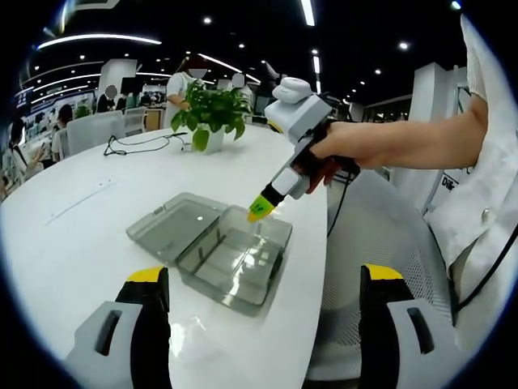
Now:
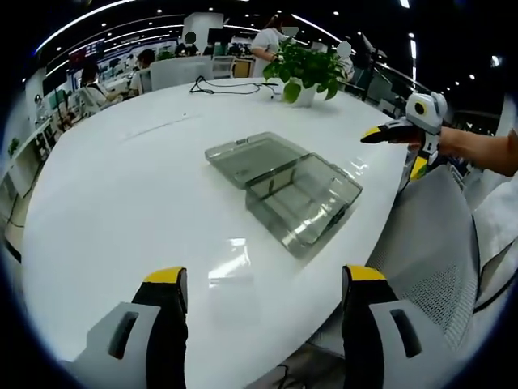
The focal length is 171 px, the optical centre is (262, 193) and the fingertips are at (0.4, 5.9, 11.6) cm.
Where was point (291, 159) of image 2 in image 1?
[213, 218]
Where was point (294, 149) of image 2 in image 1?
[213, 206]
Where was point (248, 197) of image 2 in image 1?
[181, 273]
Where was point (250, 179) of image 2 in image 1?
[178, 254]
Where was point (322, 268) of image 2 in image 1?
[281, 317]
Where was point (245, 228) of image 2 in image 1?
[191, 304]
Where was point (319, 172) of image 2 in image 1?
[243, 223]
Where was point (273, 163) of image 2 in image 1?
[196, 228]
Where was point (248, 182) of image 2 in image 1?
[176, 259]
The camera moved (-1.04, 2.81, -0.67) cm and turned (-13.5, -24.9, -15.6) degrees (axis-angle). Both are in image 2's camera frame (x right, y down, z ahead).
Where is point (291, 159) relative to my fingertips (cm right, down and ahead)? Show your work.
Match in image 1: (213, 218)
Lens distortion: too large to triangulate
Depth by eye ≈ 30.9 cm
Right of the camera ≈ 5.4 cm
Down from the camera ≈ -6.4 cm
Offset = (right, down, depth) − fingertips = (5.4, -6.4, 30.9) − (0.4, 5.9, 11.6) = (5.0, -12.3, 19.3) cm
If I closed now, would that point be between the fingertips? no
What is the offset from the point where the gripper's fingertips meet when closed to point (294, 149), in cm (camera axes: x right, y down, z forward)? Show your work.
Match in image 1: (213, 206)
Lens distortion: too large to triangulate
Depth by eye ≈ 32.7 cm
Right of the camera ≈ 6.3 cm
Down from the camera ≈ -8.8 cm
Offset = (right, down, depth) − fingertips = (6.3, -8.8, 32.7) − (0.4, 5.9, 11.6) = (5.9, -14.7, 21.1) cm
If I closed now, would that point be between the fingertips? no
